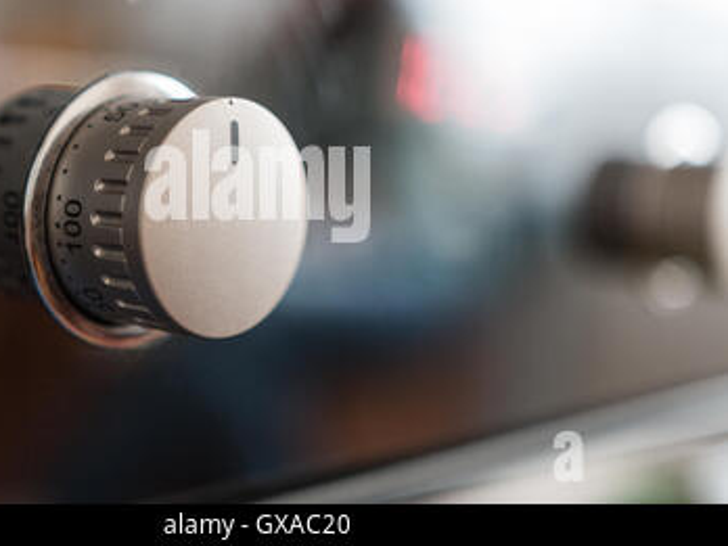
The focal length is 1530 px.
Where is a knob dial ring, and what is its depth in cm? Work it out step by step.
Position in the image: (40, 201)
Endpoints: (61, 325), (103, 76)
Span in the image = √((103 − 61)² + (325 − 76)²) = 253 px
Actual span ≈ 4.6 cm
Depth = focal length × actual span / span in the image = 1530 × 4.6 / 253 = 27.8 cm
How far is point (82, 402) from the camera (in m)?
0.293
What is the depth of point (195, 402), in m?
0.308
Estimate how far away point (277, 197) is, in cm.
26.5
